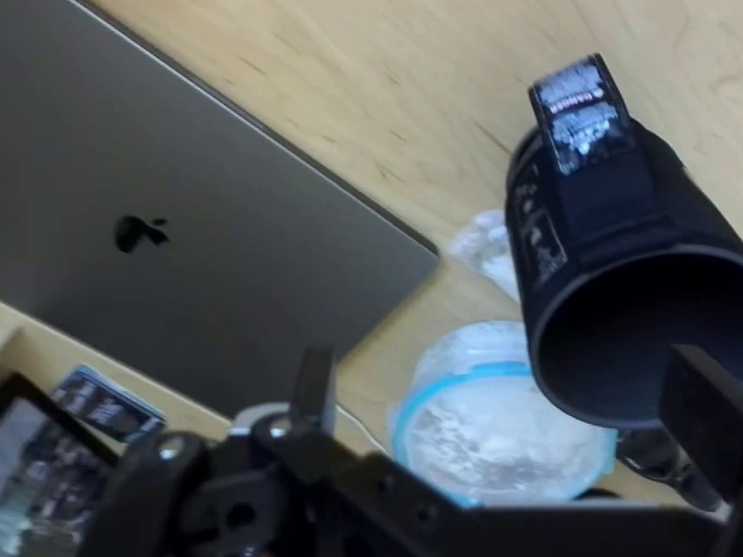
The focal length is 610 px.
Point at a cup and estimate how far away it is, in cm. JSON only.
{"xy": [592, 205], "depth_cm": 25.7}
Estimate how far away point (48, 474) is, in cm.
49.9
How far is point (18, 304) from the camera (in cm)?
48.2
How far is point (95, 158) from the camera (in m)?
0.404
